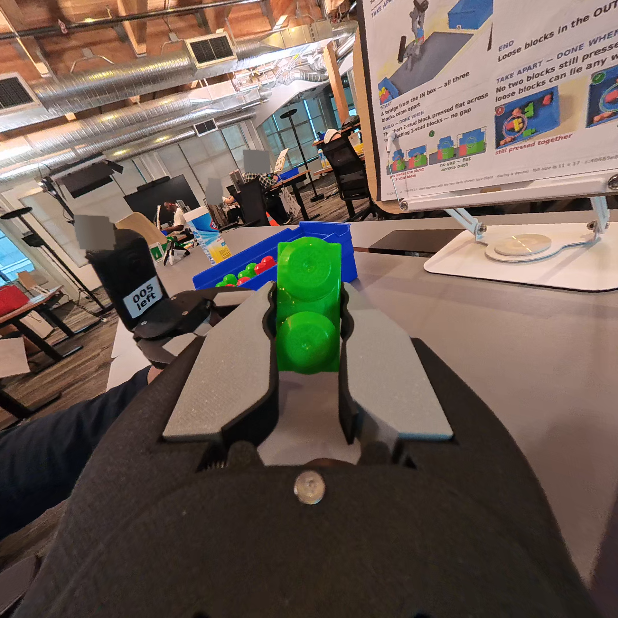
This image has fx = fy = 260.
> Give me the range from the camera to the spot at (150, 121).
484.3 centimetres
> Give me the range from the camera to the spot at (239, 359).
8.4 centimetres
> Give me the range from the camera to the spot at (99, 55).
344.3 centimetres
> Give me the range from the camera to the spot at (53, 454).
28.4 centimetres
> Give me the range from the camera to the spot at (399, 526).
4.5 centimetres
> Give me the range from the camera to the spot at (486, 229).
45.2 centimetres
